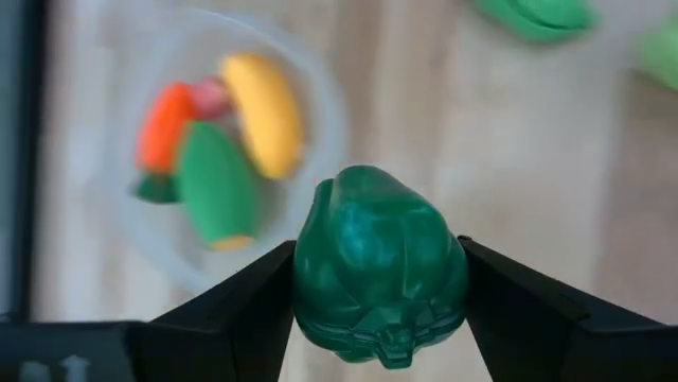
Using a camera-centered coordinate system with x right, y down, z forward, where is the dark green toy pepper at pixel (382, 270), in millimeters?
(9, 17, 76)
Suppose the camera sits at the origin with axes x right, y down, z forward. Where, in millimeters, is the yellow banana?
(-52, -67, 216)
